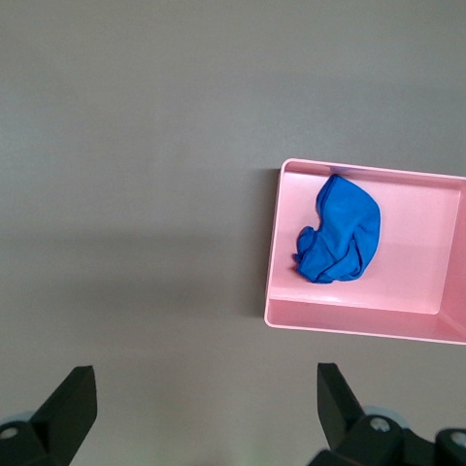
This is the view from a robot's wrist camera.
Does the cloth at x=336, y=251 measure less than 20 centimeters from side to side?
Yes.

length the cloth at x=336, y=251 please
Roughly 16.6 centimeters.

